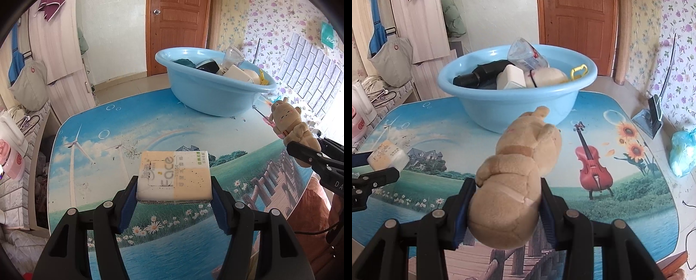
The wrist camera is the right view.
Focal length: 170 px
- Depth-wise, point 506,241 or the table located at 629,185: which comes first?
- The nearer one is point 506,241.
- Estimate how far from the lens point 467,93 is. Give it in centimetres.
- It's about 16.5 centimetres away.
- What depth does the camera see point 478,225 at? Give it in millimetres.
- Approximately 80 millimetres.
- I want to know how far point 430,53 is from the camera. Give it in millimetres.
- Estimated at 786 millimetres.
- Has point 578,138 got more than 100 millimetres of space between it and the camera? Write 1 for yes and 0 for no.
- 1
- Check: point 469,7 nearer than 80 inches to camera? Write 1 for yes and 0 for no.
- 1
